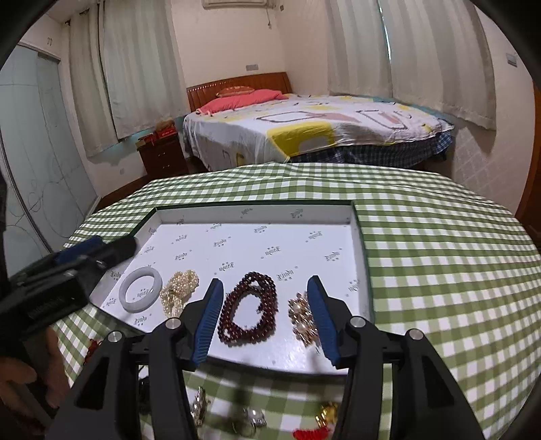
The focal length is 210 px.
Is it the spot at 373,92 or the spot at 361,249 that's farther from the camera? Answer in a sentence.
The spot at 373,92 is the more distant one.
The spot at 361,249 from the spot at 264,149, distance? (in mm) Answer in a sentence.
It's about 426 mm.
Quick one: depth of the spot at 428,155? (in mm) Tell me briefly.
861 mm or so.
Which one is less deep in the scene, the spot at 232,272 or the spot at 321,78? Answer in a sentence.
That's the spot at 232,272.
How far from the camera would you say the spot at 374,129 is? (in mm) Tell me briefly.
629 mm.
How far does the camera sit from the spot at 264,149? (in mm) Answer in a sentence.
The depth is 530 mm.
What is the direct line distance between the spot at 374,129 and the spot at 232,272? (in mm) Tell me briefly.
Somewhere around 739 mm.
